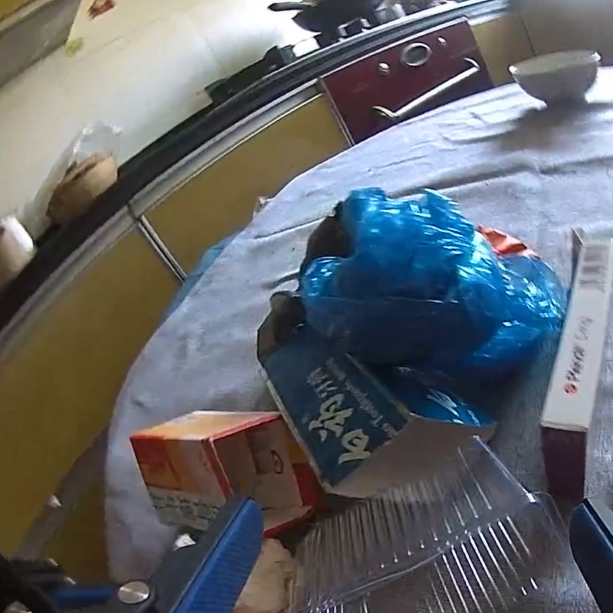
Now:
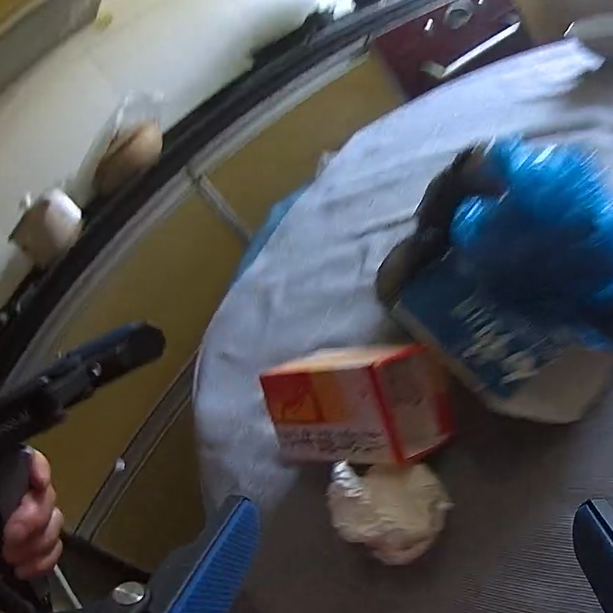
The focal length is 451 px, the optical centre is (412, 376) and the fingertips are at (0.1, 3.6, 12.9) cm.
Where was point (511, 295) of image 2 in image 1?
[373, 360]
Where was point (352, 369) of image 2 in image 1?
[195, 439]
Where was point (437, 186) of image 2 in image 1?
[313, 241]
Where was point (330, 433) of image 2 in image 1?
[188, 501]
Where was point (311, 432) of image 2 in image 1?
[174, 498]
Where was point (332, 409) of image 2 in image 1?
[185, 477]
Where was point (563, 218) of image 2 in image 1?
[414, 277]
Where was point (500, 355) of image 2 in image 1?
[339, 431]
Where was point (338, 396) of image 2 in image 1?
[187, 466]
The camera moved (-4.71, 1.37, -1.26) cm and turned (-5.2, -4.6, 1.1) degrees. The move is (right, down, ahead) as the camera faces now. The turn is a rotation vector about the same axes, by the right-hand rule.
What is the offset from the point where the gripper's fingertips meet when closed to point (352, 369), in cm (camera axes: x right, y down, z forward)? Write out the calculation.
Same point in image 1: (195, 439)
Lens distortion: too large to triangulate
Estimated depth: about 18.2 cm
Right of the camera = (x - centre x) * depth / focal length = (352 - 412) * 18.2 / 451 = -2.4 cm
Down from the camera = (y - centre y) * depth / focal length = (369 - 376) * 18.2 / 451 = -0.3 cm
From the fingertips = (right, down, depth) - fingertips = (-2.4, -0.3, 18.2) - (0.1, 3.6, 12.9) = (-2.5, -3.9, 5.3) cm
Is that point where the fingertips would close? no
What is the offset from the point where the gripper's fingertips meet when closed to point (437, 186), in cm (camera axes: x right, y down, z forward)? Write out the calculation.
Same point in image 1: (313, 241)
Lens distortion: noticeable, but triangulation still works here
With the camera's turn undone = (313, 241) rotated by (5.2, 4.6, -1.1) degrees = (345, 199)
Disparity in x = 345 - 437 = -92 px
Pixels from centre = 345 - 412 = -67 px
Depth = (focal length * move right - pixels from centre * move ahead) / disparity = (451 * (-4.71) - (-67) * (-1.26)) / (-92) = (-2124.21 - 84.42) / (-92) = -2208.63 / (-92) = 24.0 cm
Right of the camera: about 1.4 cm
Down from the camera: about -10.7 cm
From the fingertips = (right, down, depth) - fingertips = (1.4, -10.7, 24.0) - (0.1, 3.6, 12.9) = (1.3, -14.3, 11.1) cm
Is that point where the fingertips would close? no
